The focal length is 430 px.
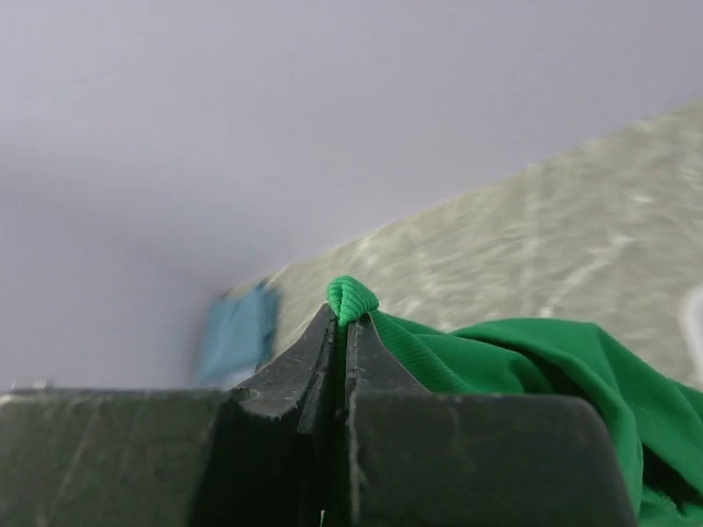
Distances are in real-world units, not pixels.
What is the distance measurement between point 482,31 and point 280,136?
33.8 cm

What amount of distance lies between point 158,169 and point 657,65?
79.8cm

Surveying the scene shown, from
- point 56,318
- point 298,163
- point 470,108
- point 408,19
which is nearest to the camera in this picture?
point 408,19

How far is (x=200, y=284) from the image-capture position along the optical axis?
3.603ft

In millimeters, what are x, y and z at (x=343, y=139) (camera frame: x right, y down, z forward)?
(-28, -198, 705)

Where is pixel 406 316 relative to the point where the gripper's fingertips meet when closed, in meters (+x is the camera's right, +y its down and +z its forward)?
(0.086, 0.076, 0.592)

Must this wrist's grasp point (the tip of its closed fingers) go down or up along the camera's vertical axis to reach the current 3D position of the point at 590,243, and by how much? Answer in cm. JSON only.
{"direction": "up", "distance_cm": 4.4}

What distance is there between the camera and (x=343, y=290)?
0.132 metres

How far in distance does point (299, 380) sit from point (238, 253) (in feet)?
3.096

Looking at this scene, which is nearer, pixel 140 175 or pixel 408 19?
pixel 408 19

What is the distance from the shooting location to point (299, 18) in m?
0.544

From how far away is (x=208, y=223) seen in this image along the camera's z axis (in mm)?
900

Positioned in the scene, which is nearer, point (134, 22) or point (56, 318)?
point (134, 22)

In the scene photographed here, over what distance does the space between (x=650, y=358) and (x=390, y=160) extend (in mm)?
472

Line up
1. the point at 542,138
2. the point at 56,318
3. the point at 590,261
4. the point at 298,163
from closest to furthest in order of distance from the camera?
the point at 590,261 < the point at 542,138 < the point at 298,163 < the point at 56,318

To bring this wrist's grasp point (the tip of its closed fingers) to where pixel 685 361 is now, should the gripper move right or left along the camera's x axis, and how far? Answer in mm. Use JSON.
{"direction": "right", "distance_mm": 372}

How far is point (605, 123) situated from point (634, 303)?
29.5cm

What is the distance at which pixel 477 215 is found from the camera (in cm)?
75.1

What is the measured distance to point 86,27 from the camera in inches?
22.14

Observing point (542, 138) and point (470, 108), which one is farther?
point (542, 138)

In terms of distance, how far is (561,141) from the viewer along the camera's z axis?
693 millimetres

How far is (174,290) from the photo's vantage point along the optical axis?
103.3 cm

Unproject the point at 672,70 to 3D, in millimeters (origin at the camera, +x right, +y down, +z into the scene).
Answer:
(431, -263, 588)

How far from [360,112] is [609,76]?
0.355 metres

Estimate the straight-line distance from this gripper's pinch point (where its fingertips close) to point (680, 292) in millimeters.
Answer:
536

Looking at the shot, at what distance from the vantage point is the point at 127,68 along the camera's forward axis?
2.000 ft

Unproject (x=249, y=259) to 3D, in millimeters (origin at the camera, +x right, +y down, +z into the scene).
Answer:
(-257, -4, 1008)
